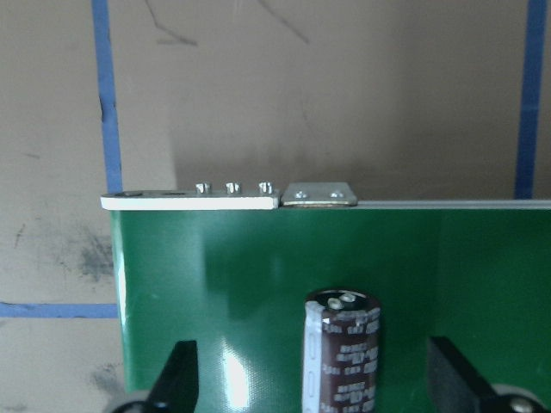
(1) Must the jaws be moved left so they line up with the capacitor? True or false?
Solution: false
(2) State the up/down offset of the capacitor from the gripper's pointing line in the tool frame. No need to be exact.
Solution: 12 mm up
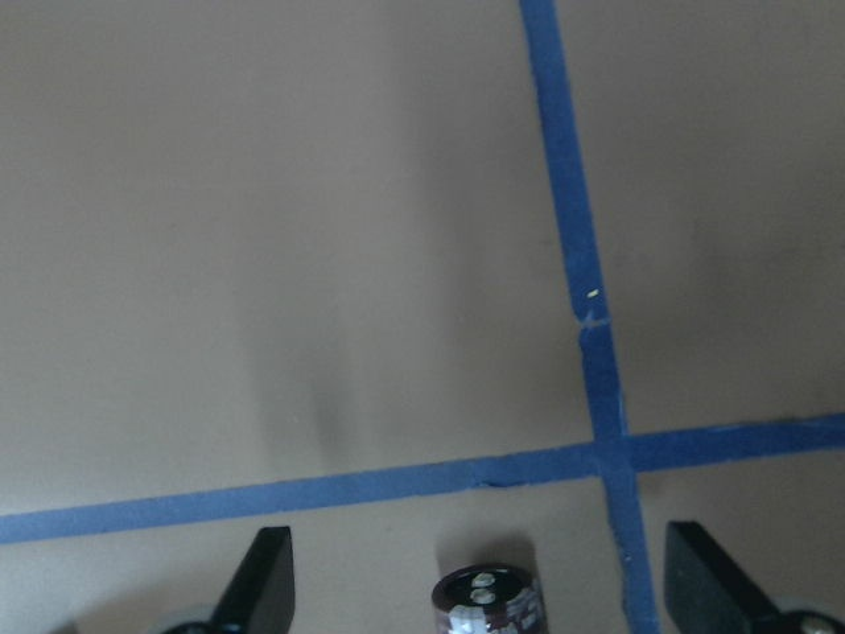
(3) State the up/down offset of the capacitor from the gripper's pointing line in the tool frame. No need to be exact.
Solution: 18 mm down
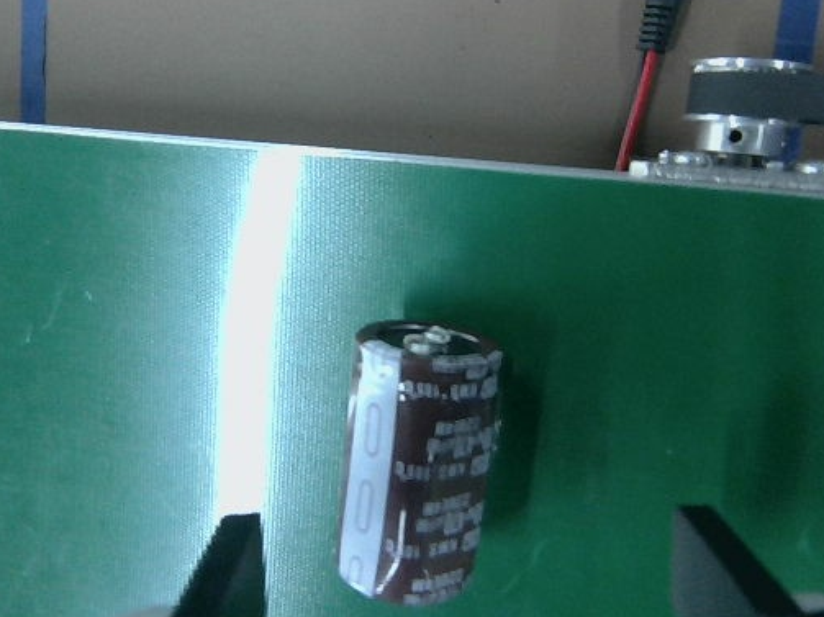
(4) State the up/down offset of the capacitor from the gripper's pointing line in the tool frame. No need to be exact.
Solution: 32 mm up
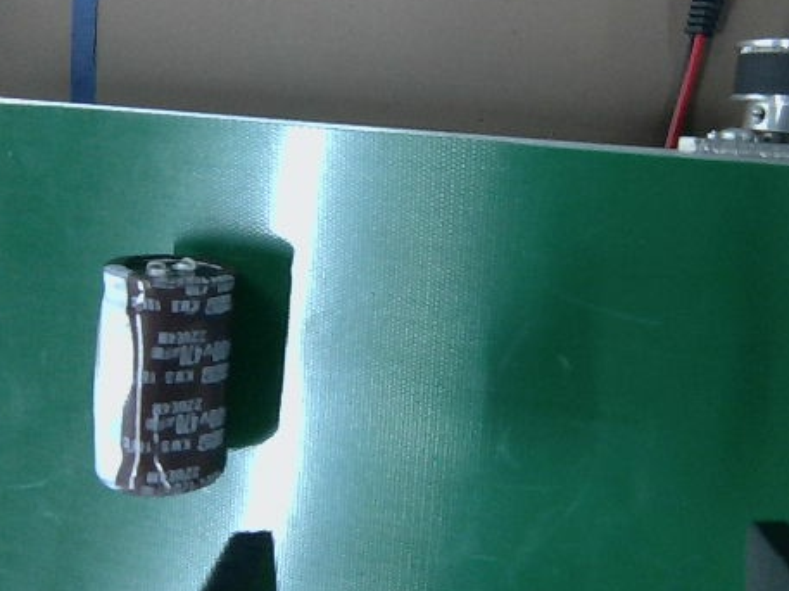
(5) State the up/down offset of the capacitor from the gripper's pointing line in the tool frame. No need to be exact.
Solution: 37 mm up
